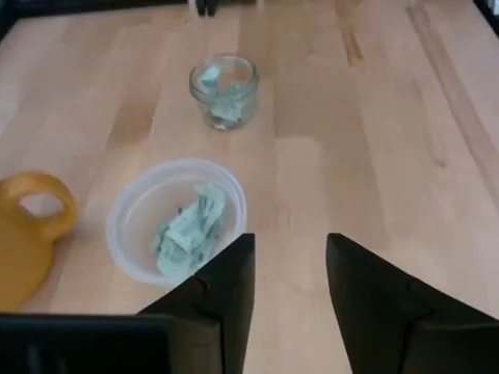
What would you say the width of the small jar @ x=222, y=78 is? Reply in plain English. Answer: Just about 6.7cm.
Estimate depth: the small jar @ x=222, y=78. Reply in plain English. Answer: Somewhere near 36.1cm.
